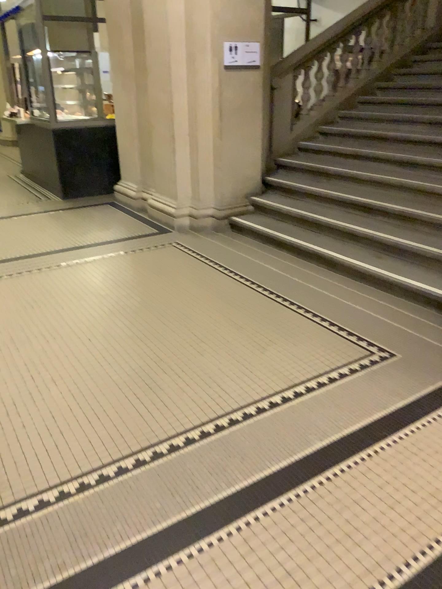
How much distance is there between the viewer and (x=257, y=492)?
74.3 inches

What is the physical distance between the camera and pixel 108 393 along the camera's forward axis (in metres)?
2.52

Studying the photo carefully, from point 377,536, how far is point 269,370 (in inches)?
44.5

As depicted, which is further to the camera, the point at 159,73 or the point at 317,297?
the point at 159,73

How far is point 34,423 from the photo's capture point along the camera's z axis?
230 cm

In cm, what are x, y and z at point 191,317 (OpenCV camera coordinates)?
(-20, 20, 336)

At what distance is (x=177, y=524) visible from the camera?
1767 millimetres

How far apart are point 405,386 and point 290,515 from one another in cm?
108

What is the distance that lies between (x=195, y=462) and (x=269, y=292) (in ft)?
6.18

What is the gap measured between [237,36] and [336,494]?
439cm

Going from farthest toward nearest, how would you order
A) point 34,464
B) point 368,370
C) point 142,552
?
point 368,370 → point 34,464 → point 142,552

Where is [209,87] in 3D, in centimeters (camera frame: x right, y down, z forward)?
(-10, -198, 484)

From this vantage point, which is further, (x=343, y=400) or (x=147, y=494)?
(x=343, y=400)

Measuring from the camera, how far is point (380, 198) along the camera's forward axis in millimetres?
4453

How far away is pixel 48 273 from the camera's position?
4148 mm

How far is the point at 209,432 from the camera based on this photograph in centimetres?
223

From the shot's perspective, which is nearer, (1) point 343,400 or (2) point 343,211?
(1) point 343,400

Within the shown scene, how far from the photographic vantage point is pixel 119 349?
2949mm

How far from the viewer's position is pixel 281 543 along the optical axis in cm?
168

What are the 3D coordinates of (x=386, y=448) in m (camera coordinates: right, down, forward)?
(0.72, 0.69, 2.12)

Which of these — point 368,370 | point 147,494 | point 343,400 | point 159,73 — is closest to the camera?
point 147,494

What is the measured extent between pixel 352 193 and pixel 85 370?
3.08 m

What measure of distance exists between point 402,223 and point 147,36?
3.15m
